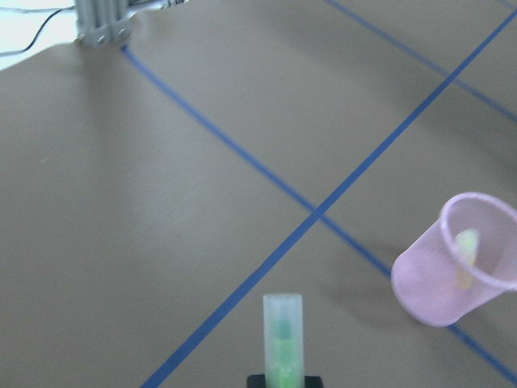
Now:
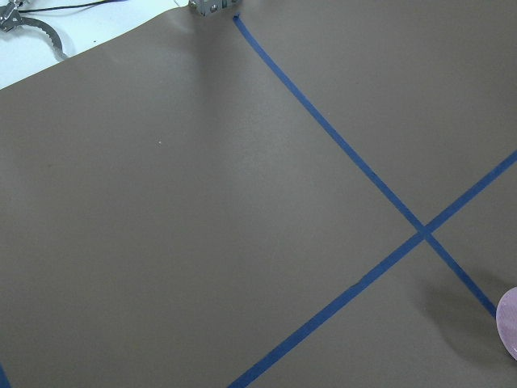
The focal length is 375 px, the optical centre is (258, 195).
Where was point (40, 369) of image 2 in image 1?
out of view
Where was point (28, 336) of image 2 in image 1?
out of view
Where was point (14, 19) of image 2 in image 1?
out of view
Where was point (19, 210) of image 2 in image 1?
out of view
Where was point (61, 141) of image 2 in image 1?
out of view
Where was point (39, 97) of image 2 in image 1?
out of view
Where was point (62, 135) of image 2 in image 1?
out of view
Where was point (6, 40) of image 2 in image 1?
out of view
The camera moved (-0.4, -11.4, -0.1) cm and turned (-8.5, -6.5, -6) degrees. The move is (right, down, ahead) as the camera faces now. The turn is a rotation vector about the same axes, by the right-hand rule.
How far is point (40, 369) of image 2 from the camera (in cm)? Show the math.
In image 1: out of view, so can't triangulate
Estimated depth ≈ 31.9 cm
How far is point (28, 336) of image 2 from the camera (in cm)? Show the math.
In image 1: out of view, so can't triangulate
Estimated depth ≈ 32.7 cm
